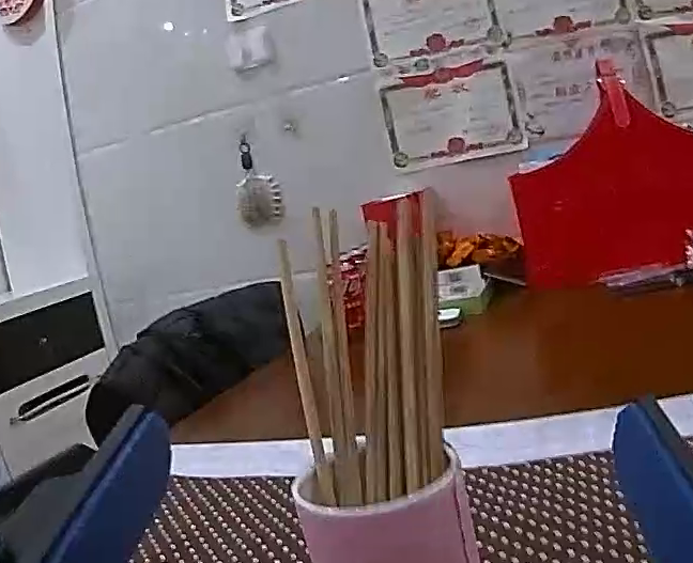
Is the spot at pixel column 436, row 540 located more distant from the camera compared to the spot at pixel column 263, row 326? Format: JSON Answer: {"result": false}
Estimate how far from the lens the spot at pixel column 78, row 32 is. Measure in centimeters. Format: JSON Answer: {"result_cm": 154.7}
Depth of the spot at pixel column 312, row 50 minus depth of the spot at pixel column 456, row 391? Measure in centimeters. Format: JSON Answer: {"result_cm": 64.3}
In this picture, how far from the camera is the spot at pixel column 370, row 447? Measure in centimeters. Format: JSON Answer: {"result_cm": 33.3}
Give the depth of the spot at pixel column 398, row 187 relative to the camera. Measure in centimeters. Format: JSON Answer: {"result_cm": 134.1}
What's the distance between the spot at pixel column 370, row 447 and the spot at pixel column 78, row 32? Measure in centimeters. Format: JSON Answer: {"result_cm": 159.0}
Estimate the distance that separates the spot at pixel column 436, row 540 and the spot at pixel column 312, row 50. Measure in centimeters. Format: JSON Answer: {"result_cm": 123.6}
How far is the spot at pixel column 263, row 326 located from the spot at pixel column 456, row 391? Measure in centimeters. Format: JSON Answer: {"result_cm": 50.9}
